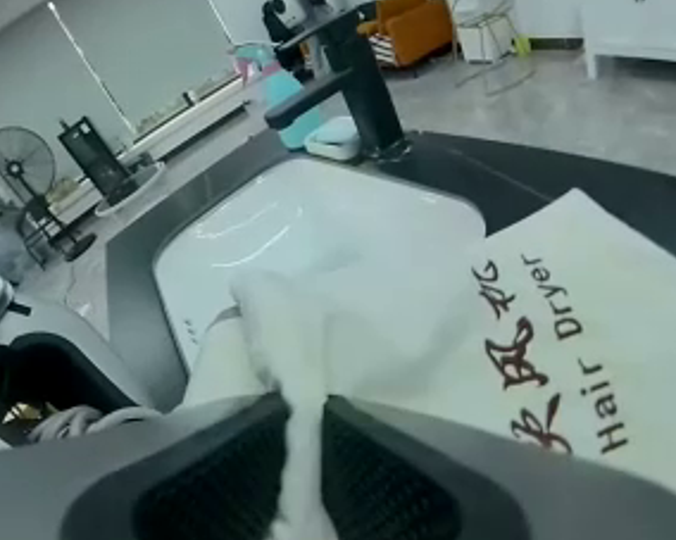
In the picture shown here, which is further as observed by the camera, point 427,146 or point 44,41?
point 44,41

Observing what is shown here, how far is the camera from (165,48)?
11.890ft

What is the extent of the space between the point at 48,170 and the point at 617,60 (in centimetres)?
451.8

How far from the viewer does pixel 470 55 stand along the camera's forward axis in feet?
8.034

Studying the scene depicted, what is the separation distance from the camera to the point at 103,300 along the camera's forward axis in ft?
7.037

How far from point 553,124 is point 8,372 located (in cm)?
207.4

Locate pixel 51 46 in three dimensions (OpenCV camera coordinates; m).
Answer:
(-3.284, -2.509, 2.899)

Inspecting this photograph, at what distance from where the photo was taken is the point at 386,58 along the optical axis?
269.6cm

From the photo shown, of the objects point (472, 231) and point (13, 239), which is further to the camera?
point (13, 239)

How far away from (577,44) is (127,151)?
15.286 feet

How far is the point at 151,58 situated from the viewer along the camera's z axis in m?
3.588

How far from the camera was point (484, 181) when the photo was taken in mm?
334

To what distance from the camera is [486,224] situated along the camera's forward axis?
29.8 centimetres

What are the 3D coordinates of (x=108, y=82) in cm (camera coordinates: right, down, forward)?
(-274.8, -221.7, 344.4)

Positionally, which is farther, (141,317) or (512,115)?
(512,115)

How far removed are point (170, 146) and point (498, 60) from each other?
3.798m

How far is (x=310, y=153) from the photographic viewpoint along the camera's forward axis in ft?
1.792
